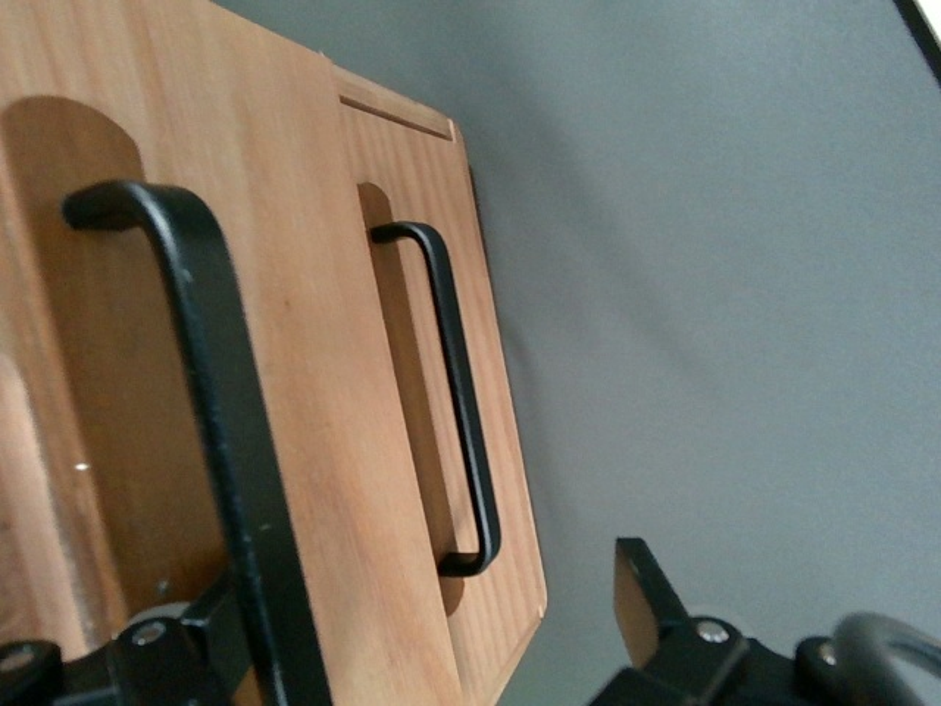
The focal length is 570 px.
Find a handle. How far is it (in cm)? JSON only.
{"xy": [181, 228], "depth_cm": 10.4}
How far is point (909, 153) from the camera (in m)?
0.28
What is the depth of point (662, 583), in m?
0.11
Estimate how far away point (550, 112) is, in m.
0.35
